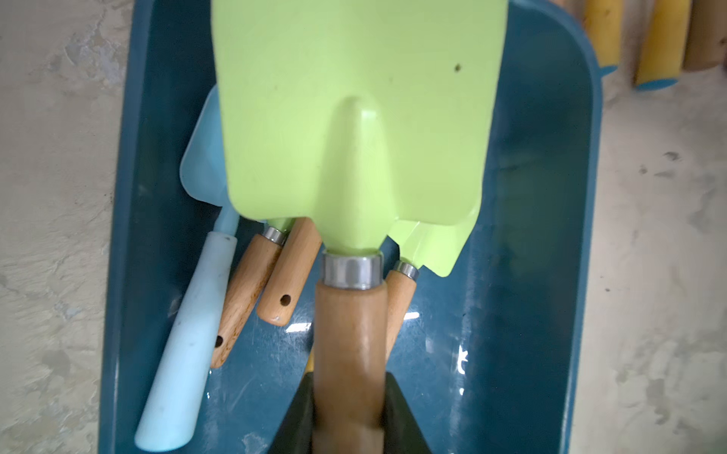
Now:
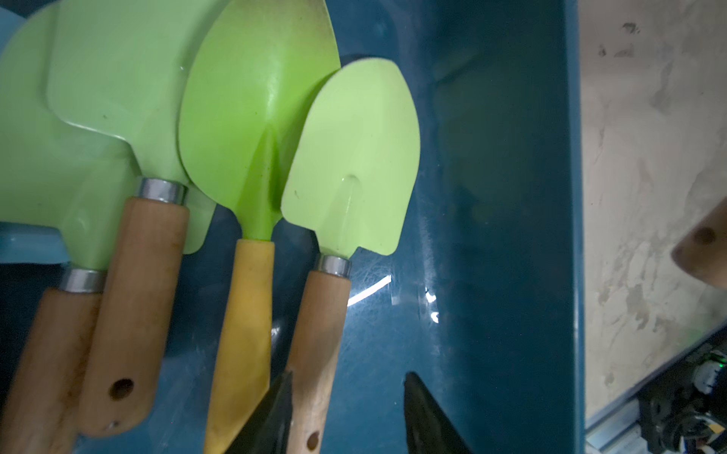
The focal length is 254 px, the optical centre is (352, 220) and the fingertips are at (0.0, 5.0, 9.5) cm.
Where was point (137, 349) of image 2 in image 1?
[296, 281]
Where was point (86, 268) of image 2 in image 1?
[276, 228]
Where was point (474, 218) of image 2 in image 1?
[514, 268]
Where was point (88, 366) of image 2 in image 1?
[268, 283]
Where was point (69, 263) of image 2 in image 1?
[267, 224]
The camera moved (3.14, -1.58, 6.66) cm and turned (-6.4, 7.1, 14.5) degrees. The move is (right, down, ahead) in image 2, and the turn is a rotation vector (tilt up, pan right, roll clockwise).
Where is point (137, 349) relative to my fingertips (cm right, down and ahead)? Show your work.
In image 1: (296, 281)
Lens distortion: small
Without the rotation = (296, 281) rotated by (6.4, -7.1, -14.5) degrees = (278, 269)
Parallax in x = 278 − 137 = 141 px
Pixels from centre = 278 − 352 = -74 px
Depth = (focal length × move right − pixels from centre × move ahead) ÷ parallax = (254 × 3.14 − (-74) × 6.66) ÷ 141 = (797.56 − (-492.84)) ÷ 141 = 1290.4 ÷ 141 = 9.2 cm
Right of the camera ≈ -7.8 cm
Down from the camera ≈ 4.4 cm
Offset = (right, down, depth) − fingertips = (-7.8, 4.4, 9.2) − (0.0, 5.0, 9.5) = (-7.8, -0.6, -0.3) cm
Would closing now pinch that exact spot? no
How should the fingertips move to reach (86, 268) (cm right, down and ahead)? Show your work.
In image 1: (276, 228)
Lens distortion: small
Without the rotation = (276, 228) rotated by (6.4, -7.1, -14.5) degrees = (242, 223)
Parallax in x = 242 − 86 = 156 px
Pixels from centre = 242 − 352 = -110 px
Depth = (focal length × move right − pixels from centre × move ahead) ÷ parallax = (254 × 3.14 − (-110) × 6.66) ÷ 156 = (797.56 − (-732.6)) ÷ 156 = 1530.16 ÷ 156 = 9.8 cm
Right of the camera ≈ -10.3 cm
Down from the camera ≈ 1.7 cm
Offset = (right, down, depth) − fingertips = (-10.3, 1.7, 9.8) − (0.0, 5.0, 9.5) = (-10.3, -3.3, 0.3) cm
Would closing now pinch that exact spot? no
